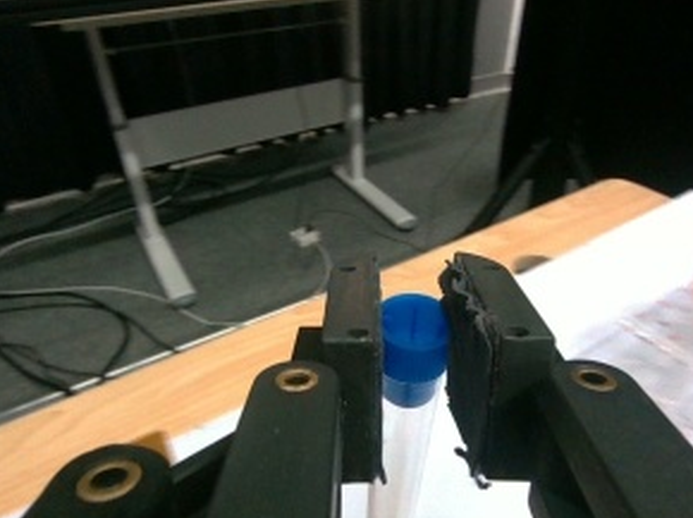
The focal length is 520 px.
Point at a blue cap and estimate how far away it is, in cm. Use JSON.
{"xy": [416, 333], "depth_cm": 9.6}
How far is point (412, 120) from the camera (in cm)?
251.3
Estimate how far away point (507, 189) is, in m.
1.618
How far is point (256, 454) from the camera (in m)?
0.058
